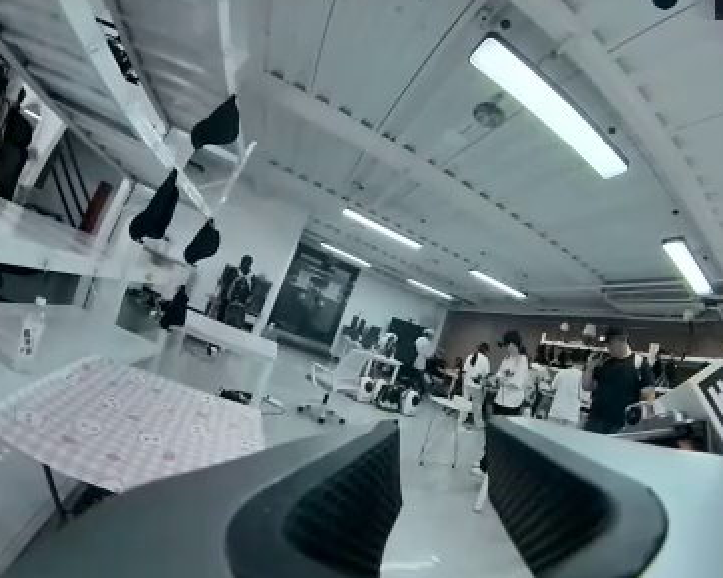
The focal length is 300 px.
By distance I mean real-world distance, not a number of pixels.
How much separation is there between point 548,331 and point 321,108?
4.395m

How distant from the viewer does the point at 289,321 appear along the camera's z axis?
492.6 cm

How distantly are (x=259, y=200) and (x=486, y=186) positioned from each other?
3.864 meters

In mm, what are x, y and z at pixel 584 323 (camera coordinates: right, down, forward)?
(3309, 599, 3717)

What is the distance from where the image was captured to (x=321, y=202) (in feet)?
15.272

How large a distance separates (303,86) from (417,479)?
363.6cm

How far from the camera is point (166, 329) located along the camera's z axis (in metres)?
1.735

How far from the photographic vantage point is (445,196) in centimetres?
287.9

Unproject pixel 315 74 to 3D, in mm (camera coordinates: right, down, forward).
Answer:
(-470, -1793, 2244)

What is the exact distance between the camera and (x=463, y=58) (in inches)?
59.06

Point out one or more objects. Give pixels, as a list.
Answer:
- tablecloth (124, 423)

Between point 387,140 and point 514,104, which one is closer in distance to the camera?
point 514,104

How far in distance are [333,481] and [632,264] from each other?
408.5 cm

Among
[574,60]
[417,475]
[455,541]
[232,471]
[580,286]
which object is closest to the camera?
[232,471]

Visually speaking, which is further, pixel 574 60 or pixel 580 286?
pixel 580 286

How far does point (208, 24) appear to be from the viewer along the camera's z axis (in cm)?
78.8

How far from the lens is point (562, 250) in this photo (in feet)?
10.457

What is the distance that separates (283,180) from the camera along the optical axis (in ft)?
14.645
